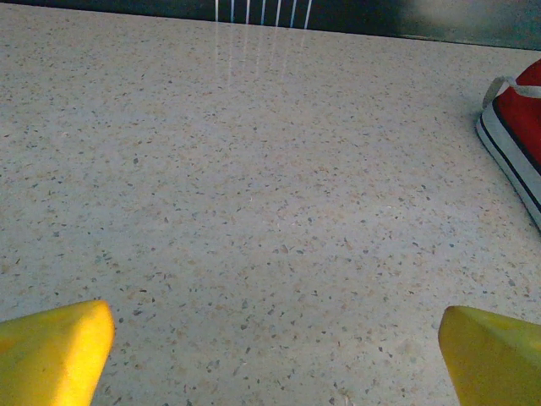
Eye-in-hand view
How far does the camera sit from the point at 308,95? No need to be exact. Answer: 31 centimetres
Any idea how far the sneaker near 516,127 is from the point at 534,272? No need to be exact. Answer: 12 centimetres
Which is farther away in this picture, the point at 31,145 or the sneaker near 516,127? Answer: the sneaker near 516,127
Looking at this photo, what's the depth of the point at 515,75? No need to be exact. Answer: 40 centimetres
